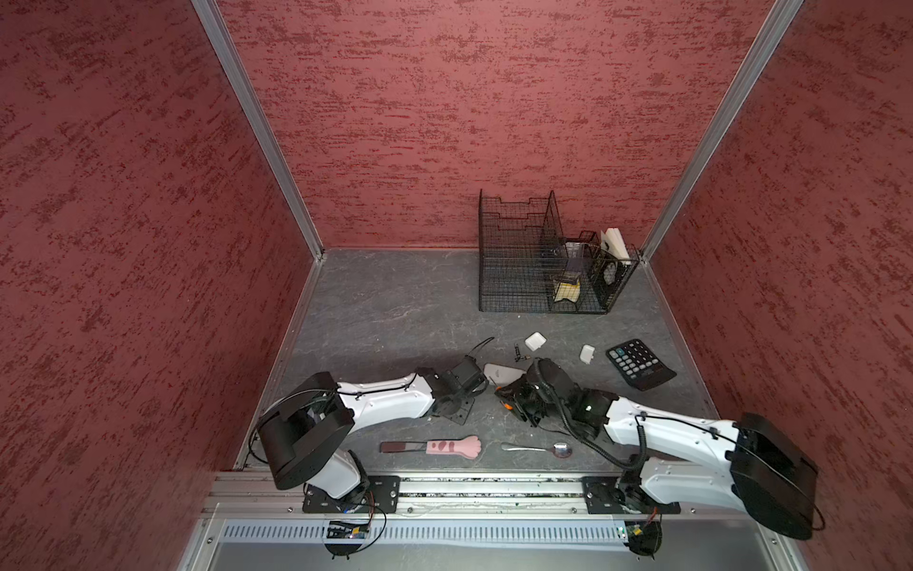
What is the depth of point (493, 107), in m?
0.878
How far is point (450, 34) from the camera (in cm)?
76.2
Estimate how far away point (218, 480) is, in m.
0.779
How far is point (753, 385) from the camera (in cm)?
81.2
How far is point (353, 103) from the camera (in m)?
0.882
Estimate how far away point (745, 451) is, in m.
0.435
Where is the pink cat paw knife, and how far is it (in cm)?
(470, 447), 79.5 cm
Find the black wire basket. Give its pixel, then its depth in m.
(527, 264), 1.205 m
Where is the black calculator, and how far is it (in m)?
(635, 360), 0.944 m
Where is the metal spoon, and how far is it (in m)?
(561, 448), 0.800 m
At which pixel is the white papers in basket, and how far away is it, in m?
(611, 240), 0.993 m
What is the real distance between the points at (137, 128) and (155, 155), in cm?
4.8
